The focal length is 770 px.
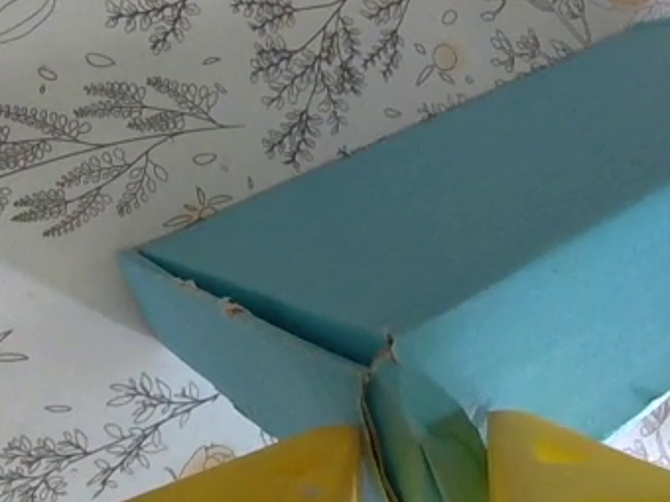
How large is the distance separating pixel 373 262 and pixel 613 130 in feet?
0.205

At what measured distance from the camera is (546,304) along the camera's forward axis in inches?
4.15

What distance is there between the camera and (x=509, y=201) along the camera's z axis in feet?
0.438

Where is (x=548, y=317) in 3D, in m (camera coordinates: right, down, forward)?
(0.030, 0.009, 0.106)

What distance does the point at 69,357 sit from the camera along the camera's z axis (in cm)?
20.1

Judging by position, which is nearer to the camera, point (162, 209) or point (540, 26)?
point (162, 209)

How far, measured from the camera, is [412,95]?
241 millimetres

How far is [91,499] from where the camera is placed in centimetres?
20.4

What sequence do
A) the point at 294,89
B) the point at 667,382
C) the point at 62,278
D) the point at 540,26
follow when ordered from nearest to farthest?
1. the point at 667,382
2. the point at 62,278
3. the point at 294,89
4. the point at 540,26

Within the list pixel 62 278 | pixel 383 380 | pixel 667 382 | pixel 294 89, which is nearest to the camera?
pixel 383 380

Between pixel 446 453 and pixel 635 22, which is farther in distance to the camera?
pixel 635 22

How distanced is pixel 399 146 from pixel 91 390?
102mm

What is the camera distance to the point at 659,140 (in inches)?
5.34

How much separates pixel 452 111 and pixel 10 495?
16.0cm

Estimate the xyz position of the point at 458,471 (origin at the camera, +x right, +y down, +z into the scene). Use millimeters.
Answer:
(16, 28, 99)

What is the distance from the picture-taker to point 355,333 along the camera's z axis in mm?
105

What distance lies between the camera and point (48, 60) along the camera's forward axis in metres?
0.196

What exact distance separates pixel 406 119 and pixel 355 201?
77mm

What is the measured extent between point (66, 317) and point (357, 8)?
0.397ft

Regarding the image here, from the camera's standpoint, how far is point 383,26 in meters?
0.236

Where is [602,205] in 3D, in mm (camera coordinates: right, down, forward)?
(41, -7, 116)

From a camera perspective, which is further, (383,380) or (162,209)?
(162,209)

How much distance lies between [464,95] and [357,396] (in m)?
0.170
